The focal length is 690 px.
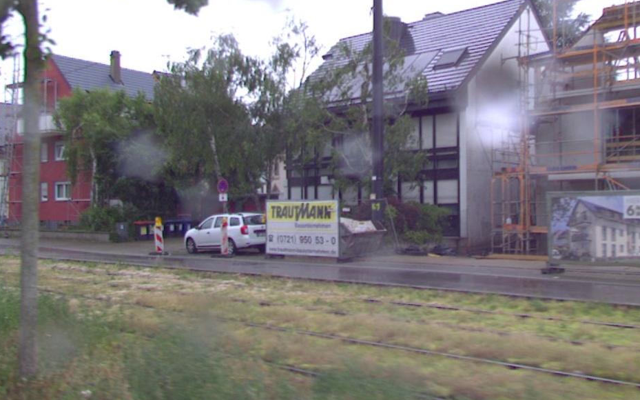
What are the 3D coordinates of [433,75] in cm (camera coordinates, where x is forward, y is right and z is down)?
(3005, 506, -536)

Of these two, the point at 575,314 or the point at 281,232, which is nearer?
the point at 575,314

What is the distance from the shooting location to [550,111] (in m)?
23.0

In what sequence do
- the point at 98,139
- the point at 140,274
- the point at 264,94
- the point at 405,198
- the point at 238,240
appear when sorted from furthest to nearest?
the point at 98,139 → the point at 264,94 → the point at 405,198 → the point at 238,240 → the point at 140,274

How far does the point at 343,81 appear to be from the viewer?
27.0 meters

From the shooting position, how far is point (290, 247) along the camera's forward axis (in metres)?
23.0

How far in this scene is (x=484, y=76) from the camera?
29397 mm

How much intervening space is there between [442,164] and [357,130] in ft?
13.1

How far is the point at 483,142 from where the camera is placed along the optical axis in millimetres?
29267

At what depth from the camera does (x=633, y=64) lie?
2191 centimetres

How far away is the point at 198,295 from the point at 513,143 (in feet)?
62.3

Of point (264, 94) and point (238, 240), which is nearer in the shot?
point (238, 240)

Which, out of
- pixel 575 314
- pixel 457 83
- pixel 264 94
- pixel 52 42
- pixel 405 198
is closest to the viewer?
pixel 52 42

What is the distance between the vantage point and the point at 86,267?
2077 cm

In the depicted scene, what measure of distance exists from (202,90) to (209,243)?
21.1ft

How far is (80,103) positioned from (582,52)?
1226 inches

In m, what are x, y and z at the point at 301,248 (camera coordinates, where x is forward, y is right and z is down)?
(22.62, -0.57, 1.55)

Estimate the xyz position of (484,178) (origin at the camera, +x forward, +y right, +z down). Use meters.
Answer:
(29.18, 7.13, -0.87)

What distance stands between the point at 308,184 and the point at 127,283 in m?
19.6

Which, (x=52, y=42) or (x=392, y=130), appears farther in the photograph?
(x=392, y=130)

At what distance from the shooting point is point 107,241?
1537 inches

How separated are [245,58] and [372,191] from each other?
322 inches

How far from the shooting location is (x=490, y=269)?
1854 centimetres
